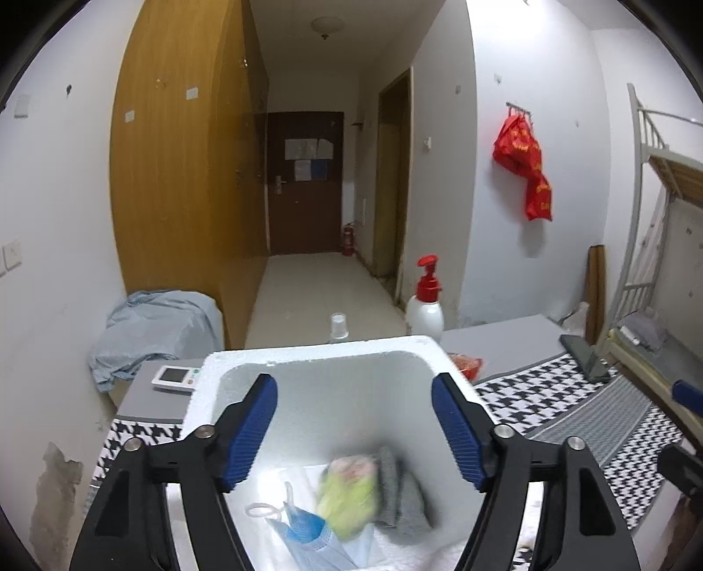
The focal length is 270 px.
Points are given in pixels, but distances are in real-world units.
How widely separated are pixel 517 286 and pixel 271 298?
2.041 m

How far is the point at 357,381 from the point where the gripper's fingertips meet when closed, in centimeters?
7.7

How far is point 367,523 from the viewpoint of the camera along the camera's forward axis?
17.5cm

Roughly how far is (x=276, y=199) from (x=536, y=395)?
12.037 feet

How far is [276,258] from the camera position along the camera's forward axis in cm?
358.7

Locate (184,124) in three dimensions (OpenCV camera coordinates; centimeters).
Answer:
(-76.5, -82.3, 84.0)

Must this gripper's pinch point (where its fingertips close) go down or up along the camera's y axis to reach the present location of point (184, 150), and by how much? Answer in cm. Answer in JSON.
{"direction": "up", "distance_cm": 74.0}

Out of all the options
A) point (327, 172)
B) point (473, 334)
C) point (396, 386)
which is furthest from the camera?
point (327, 172)

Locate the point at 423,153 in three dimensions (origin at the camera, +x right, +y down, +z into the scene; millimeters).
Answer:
(479, -1049, 1601)

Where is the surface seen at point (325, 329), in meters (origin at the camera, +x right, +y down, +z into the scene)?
(-0.207, 0.171, 1.991)

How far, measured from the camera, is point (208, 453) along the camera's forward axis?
0.062 m

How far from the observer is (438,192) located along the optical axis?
1.514m

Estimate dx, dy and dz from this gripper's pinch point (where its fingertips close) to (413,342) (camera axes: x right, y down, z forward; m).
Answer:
(0.047, -0.006, 0.079)

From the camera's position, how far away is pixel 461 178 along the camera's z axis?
1260 millimetres

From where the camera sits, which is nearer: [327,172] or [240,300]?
[240,300]

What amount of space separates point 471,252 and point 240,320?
1.467m

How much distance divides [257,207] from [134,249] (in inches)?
69.20

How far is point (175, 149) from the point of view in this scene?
34.72 inches

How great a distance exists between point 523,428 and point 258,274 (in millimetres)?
2640

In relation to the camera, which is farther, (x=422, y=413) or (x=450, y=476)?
(x=422, y=413)

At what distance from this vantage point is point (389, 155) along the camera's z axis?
7.792 ft

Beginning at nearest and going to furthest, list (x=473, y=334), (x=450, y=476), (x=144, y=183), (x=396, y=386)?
(x=450, y=476), (x=396, y=386), (x=473, y=334), (x=144, y=183)

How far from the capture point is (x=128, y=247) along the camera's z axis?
1006mm

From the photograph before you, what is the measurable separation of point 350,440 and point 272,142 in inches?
148.49

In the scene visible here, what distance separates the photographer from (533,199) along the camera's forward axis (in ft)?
3.878

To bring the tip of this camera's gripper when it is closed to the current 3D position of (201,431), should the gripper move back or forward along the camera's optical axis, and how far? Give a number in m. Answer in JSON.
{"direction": "back", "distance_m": 0.062}

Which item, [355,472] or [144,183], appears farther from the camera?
[144,183]
